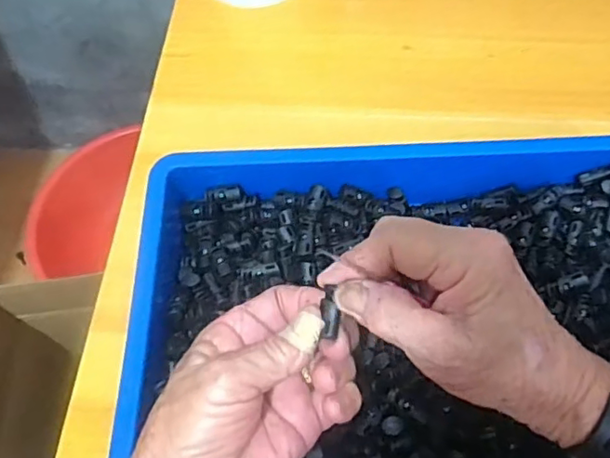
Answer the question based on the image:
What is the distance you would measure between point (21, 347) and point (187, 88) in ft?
1.412

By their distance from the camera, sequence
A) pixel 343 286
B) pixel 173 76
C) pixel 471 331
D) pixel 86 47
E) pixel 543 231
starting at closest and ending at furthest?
1. pixel 471 331
2. pixel 343 286
3. pixel 543 231
4. pixel 173 76
5. pixel 86 47

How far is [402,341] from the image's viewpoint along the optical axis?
10.48 inches

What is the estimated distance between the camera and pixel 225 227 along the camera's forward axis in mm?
431

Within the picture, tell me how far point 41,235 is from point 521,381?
2.757ft

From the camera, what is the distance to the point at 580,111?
507mm

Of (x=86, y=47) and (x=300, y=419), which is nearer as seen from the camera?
(x=300, y=419)

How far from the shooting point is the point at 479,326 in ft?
0.847

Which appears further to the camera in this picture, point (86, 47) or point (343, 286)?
point (86, 47)

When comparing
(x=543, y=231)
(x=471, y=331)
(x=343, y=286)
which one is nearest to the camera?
(x=471, y=331)

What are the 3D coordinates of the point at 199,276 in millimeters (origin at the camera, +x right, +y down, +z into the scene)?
(-72, 32, 406)

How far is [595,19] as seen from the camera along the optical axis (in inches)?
21.50

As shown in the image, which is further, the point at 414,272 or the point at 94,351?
the point at 94,351

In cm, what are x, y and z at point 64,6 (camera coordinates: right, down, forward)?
(-33.7, -31.6, 82.7)

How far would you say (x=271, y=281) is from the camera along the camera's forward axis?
0.389 meters

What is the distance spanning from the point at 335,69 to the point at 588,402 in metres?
0.380

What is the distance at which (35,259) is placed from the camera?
36.46 inches

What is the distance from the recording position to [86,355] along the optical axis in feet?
1.403

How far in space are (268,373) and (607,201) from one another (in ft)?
0.935

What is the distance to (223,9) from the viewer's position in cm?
57.5

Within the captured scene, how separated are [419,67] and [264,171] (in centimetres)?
19.8

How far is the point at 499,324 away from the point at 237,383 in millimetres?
123

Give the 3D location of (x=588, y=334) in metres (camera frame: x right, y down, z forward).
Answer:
(0.177, 0.066, 0.346)
